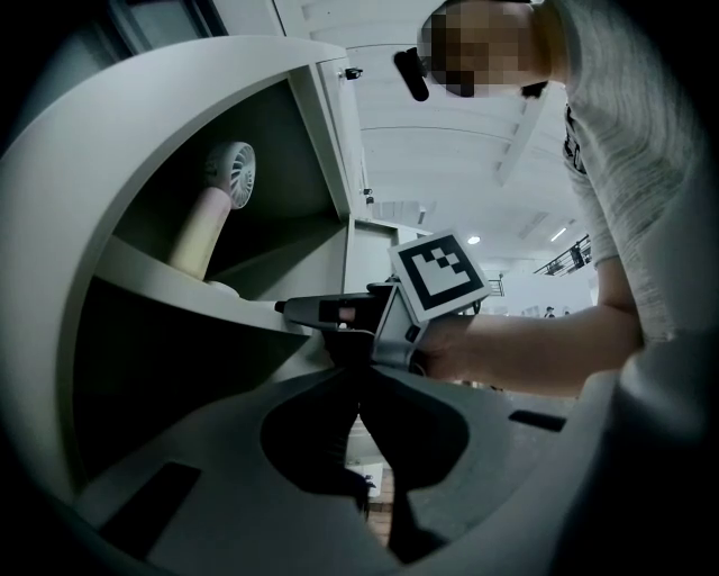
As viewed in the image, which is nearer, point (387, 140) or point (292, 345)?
point (292, 345)

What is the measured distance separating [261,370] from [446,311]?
0.306 meters

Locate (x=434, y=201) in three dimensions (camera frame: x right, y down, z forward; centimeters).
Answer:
(100.9, -114.1, 204.4)

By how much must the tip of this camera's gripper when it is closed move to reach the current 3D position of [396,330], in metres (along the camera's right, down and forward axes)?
(0.017, -0.023, 0.003)

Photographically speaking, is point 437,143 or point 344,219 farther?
point 437,143

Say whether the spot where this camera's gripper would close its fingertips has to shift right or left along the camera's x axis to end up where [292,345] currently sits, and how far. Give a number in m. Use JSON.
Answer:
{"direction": "left", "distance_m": 0.120}

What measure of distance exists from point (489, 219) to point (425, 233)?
112.82 inches

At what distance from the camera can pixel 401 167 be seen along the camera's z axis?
63.18 inches

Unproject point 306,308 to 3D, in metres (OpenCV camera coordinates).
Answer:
(-0.049, 0.021, 0.151)

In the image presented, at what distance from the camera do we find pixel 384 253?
325mm

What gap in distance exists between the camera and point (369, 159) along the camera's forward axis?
1.549 meters

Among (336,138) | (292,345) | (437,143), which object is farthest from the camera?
(437,143)

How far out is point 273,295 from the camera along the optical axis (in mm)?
304

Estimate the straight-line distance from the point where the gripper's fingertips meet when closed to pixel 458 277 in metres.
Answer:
0.089

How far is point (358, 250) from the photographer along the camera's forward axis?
317 mm

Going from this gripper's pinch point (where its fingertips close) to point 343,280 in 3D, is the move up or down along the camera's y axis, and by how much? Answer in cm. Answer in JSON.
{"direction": "up", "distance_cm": 6.3}

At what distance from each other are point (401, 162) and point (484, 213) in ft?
5.139

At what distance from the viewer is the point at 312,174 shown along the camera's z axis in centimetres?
24.9

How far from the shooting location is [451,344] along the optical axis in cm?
12.1

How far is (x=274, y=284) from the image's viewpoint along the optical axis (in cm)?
31.3

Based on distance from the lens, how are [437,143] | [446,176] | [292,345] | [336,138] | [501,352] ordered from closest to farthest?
[501,352], [336,138], [292,345], [437,143], [446,176]

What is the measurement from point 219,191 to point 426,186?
2.254m

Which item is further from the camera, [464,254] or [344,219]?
[344,219]

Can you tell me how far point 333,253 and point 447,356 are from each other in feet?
0.849

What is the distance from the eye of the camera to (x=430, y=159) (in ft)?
4.850

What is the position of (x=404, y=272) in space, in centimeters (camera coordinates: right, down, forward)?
(3.4, -1.0, 12.3)

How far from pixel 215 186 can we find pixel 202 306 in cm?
9.9
